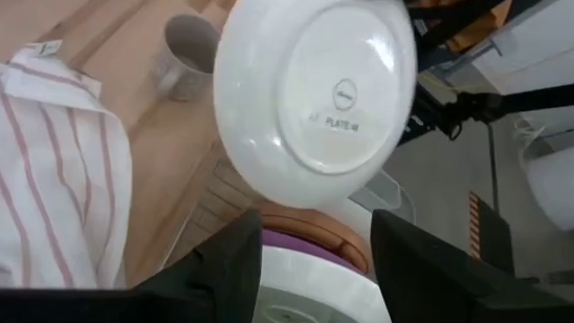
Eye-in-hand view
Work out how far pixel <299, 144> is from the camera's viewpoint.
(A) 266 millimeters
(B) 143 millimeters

(A) 266 millimeters

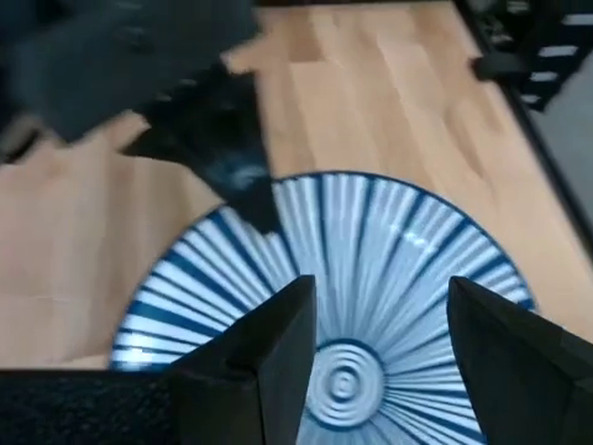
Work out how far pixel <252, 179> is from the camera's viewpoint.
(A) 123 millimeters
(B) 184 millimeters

(B) 184 millimeters

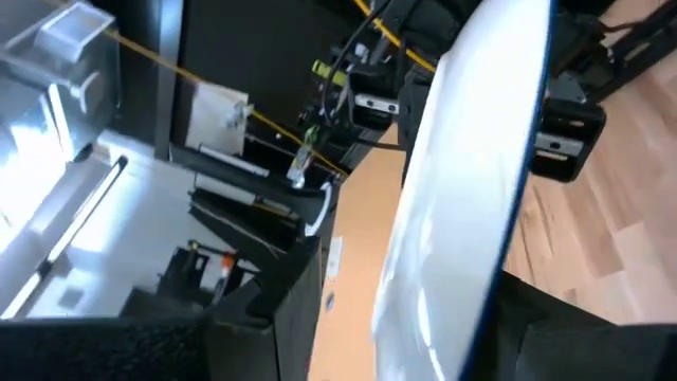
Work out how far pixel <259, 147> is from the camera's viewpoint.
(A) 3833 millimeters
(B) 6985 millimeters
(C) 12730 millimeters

(A) 3833 millimeters

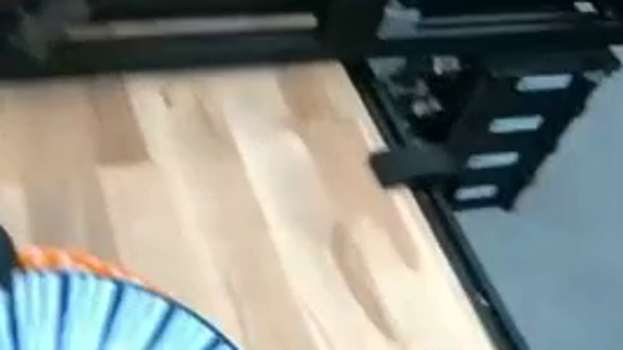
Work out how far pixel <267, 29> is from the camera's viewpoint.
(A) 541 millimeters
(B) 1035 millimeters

(A) 541 millimeters

